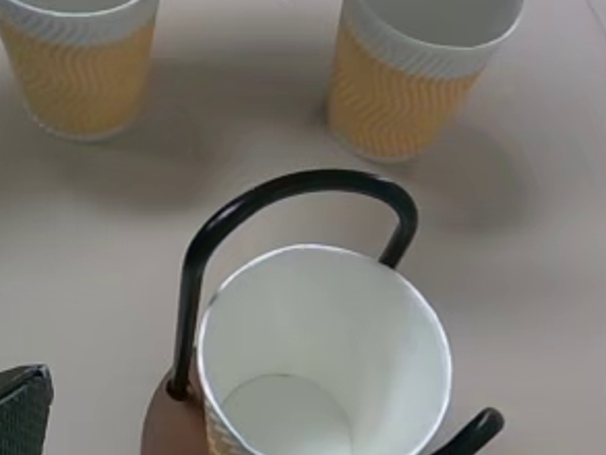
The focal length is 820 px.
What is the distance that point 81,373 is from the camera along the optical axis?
0.317 m

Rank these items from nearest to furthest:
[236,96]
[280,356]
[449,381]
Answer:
[449,381], [280,356], [236,96]

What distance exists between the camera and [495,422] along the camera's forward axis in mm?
206

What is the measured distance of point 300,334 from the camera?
0.290m

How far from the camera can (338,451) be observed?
1.024ft

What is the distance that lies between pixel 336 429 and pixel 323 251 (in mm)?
97

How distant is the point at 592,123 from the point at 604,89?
0.087 feet

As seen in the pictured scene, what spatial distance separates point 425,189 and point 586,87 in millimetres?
122

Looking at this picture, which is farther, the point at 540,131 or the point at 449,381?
the point at 540,131

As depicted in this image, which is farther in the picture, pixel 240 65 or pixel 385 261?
pixel 240 65

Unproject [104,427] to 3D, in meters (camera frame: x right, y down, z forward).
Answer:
(-0.076, 0.077, 0.307)

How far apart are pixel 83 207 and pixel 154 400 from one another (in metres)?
0.096

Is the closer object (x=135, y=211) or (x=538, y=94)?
(x=135, y=211)

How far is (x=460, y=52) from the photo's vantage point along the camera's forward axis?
32.6 cm

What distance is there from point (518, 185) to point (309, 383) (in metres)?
0.158

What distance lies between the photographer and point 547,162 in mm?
421

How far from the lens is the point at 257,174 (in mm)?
381

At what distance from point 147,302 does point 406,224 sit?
13.7cm

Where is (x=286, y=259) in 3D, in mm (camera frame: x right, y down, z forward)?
(-5, 10, 249)

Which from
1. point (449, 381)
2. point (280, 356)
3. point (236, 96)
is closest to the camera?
point (449, 381)

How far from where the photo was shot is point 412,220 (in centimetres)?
24.3

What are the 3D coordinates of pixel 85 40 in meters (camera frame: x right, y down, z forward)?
(-0.082, -0.070, 0.312)

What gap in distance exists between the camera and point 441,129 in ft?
1.281
